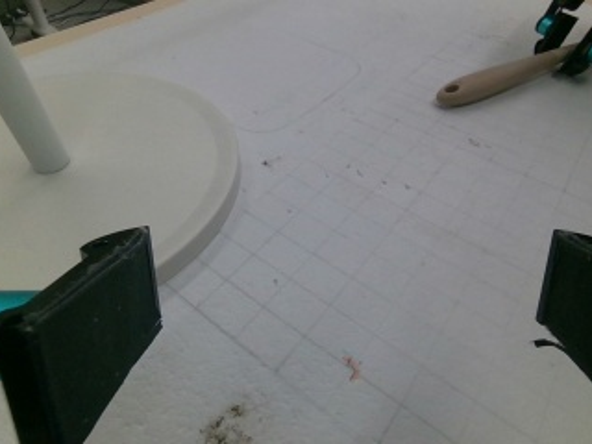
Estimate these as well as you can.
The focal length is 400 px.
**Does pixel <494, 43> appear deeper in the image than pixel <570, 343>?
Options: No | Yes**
Yes

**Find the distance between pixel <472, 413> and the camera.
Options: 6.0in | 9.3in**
6.0in

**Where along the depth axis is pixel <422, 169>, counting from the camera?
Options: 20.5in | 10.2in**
10.2in

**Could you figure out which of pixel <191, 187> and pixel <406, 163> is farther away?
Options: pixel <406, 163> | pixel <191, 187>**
pixel <406, 163>

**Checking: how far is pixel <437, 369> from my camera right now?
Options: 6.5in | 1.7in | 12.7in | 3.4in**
6.5in

